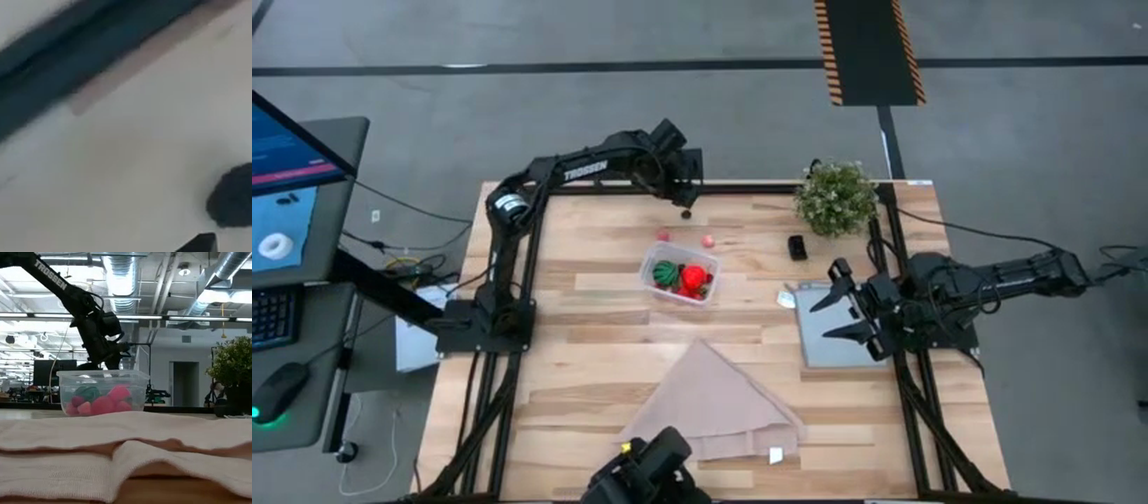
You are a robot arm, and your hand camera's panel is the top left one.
Query: Tell me if pixel (29, 203) is beyond 380 millimeters from the camera.
Result: no
Query: Checking: how far is the small dark berry located at (242, 195) from my camera right now (millimeters)? A rough figure will do.
Result: around 160 millimeters
Query: Give me the depth of pixel (31, 68). (Unit: millimeters) A rough figure will do.
Result: around 159 millimeters
Query: What's the camera depth reading for pixel (112, 136) (millimeters)? A rough figure will do.
Result: around 171 millimeters
Query: Depth to pixel (48, 77), please. (Unit: millimeters) A rough figure will do.
Result: around 156 millimeters
Query: Say the depth of pixel (31, 133). (Unit: millimeters) A rough figure will do.
Result: around 169 millimeters
